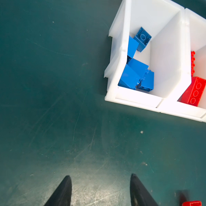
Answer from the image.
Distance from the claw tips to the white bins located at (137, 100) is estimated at 6 inches.
